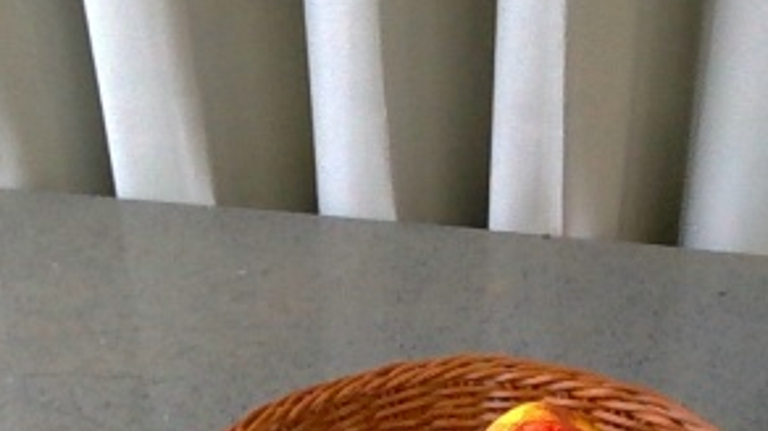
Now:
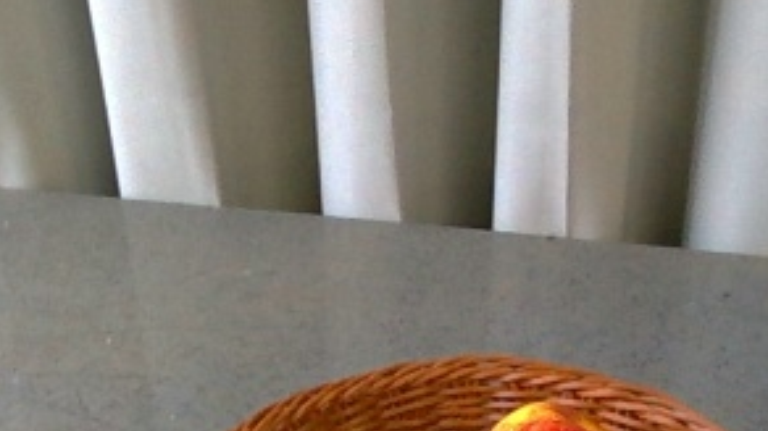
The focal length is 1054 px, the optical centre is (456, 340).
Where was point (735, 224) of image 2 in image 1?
[730, 223]
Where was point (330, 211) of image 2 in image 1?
[325, 210]
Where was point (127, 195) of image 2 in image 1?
[123, 195]
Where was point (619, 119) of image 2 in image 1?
[614, 118]
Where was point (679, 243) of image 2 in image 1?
[675, 241]
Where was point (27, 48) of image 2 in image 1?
[21, 47]
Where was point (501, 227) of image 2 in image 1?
[496, 226]
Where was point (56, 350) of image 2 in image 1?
[50, 351]
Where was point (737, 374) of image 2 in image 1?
[733, 373]
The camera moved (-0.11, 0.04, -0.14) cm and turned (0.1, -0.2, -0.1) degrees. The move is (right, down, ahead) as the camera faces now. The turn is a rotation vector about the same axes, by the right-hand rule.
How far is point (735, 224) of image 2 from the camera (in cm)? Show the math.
In image 1: (730, 223)
Lens distortion: small
With the camera's turn undone = (730, 223) rotated by (-0.1, 0.2, 0.1) degrees = (734, 225)
Parallax in x = 734 - 735 = -1 px, too small to triangulate
Depth by eye: about 68.6 cm
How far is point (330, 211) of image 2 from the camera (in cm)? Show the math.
In image 1: (325, 210)
Lens distortion: small
With the camera's turn undone = (325, 210) rotated by (-0.1, 0.2, 0.1) degrees = (329, 212)
Parallax in x = 329 - 330 = -1 px, too small to triangulate
Depth by eye: about 74.2 cm
